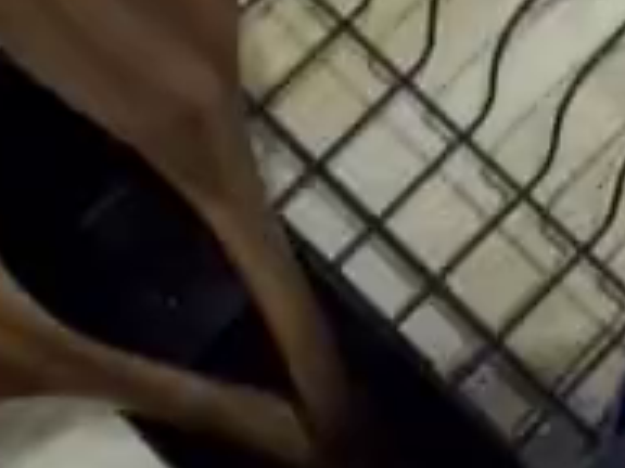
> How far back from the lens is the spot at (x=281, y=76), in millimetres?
approximately 418 millimetres
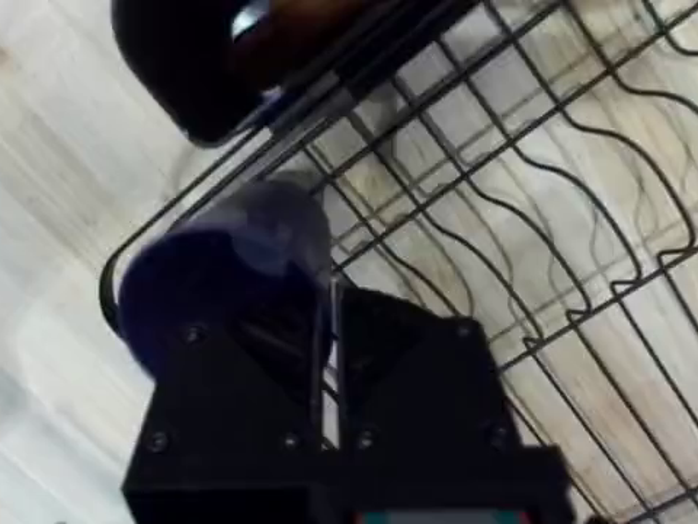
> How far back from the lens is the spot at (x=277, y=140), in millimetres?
approximately 274 millimetres
